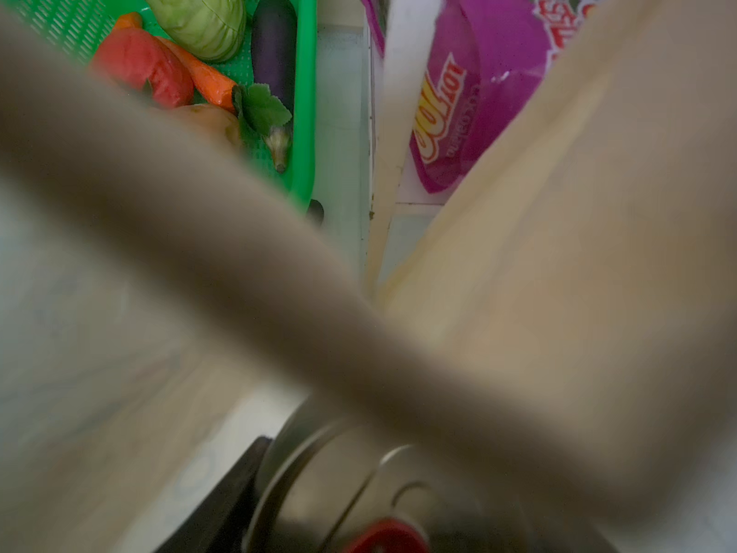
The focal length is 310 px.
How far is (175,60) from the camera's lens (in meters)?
0.30

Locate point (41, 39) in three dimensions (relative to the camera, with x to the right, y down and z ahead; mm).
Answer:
(-286, -194, 289)

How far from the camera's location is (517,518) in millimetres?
67

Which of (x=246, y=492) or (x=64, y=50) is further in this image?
(x=64, y=50)

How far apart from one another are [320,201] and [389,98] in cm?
24.7

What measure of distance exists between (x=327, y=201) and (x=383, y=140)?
22.8 cm

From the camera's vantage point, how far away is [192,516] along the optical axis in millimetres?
66

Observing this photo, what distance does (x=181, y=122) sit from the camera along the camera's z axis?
0.28 m

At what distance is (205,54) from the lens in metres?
0.33

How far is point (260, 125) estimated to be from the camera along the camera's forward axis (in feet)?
1.04

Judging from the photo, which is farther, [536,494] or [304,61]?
[304,61]

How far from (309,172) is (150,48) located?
0.20 m

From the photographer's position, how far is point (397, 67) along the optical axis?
0.271ft

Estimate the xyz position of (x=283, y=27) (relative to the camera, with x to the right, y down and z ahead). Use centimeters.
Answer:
(-9.0, -24.9, 33.6)

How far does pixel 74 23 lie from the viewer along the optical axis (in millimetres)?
321

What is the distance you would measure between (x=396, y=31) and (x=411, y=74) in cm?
1.2

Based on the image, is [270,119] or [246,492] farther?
[270,119]

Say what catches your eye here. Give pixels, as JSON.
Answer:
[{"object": "purple snack packet", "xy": [470, 96]}]
